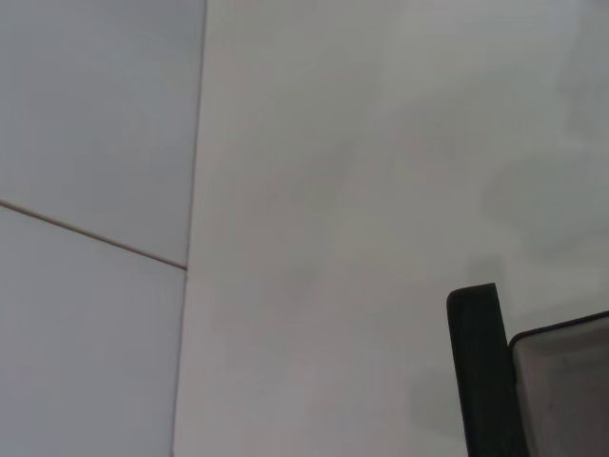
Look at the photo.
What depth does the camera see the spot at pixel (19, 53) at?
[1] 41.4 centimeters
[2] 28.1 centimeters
1
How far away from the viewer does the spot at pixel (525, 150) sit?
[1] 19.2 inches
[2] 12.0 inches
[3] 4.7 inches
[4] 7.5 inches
2
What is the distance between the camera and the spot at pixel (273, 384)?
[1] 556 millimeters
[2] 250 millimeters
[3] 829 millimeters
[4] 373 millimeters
4
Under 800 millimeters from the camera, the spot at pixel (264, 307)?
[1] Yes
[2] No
1
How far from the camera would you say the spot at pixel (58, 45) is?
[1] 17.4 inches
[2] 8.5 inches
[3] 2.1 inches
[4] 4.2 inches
1
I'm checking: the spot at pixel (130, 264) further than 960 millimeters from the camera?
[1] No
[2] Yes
1
